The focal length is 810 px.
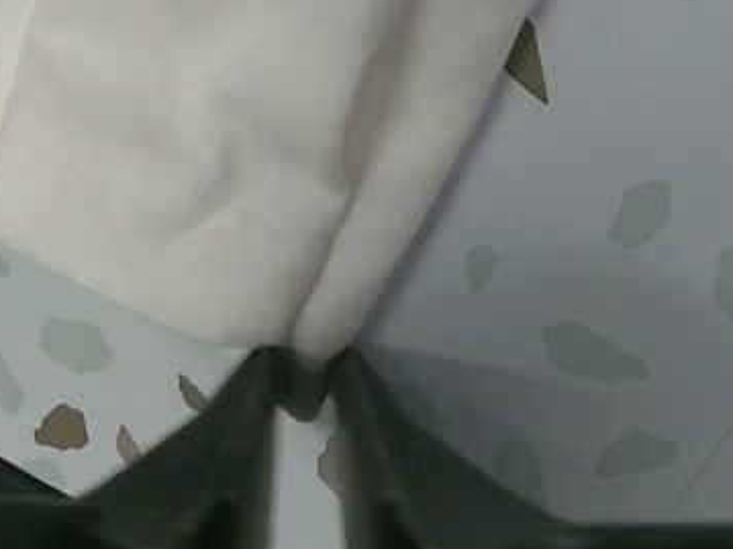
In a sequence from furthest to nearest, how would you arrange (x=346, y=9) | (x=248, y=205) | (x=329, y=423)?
(x=329, y=423), (x=248, y=205), (x=346, y=9)

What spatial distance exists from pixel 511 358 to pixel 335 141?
0.163ft

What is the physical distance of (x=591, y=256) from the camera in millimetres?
126

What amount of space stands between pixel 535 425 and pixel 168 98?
0.273 ft

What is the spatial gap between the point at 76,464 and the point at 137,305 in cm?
7.2

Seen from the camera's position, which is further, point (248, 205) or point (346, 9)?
point (248, 205)

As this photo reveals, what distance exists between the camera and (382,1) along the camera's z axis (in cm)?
10.5

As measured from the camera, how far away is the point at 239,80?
116 mm

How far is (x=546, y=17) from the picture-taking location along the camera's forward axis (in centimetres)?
11.3

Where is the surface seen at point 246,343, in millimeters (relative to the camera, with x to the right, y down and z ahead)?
(-21, 12, 141)

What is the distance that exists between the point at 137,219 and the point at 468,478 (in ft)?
0.25

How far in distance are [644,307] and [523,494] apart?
0.148ft

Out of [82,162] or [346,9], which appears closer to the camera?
[346,9]

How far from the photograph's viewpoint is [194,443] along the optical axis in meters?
0.10

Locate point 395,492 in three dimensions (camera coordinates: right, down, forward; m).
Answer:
(0.003, 0.022, 0.082)

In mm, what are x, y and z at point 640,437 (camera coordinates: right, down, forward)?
(46, 27, 137)

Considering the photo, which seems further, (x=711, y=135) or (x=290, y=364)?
(x=290, y=364)

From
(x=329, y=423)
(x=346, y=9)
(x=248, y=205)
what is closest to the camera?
(x=346, y=9)

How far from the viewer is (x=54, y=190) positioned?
0.451 ft

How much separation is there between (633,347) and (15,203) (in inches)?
4.30

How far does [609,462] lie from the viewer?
141 mm

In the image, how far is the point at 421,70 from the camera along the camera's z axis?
113 mm

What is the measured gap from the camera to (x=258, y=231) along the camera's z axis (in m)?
0.13
